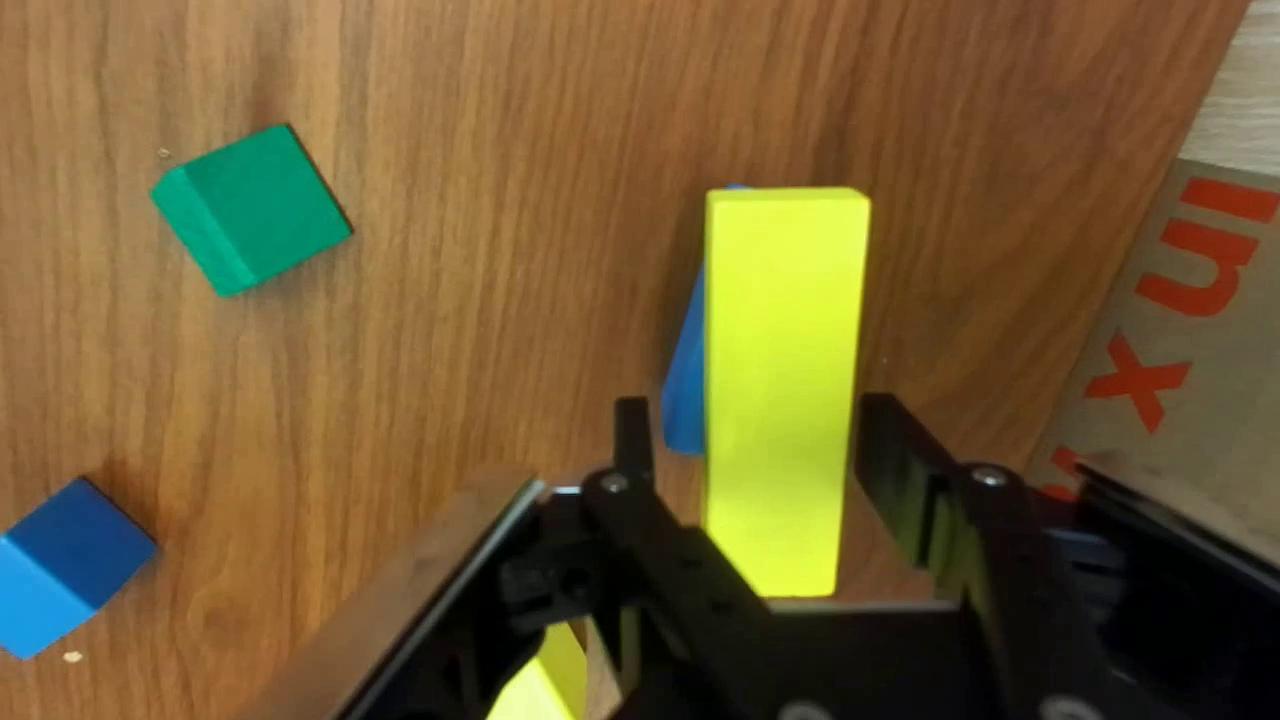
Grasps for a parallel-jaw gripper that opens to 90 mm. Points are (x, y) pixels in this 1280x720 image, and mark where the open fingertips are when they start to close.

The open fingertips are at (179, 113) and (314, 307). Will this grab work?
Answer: Yes

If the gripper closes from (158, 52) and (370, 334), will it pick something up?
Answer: Yes

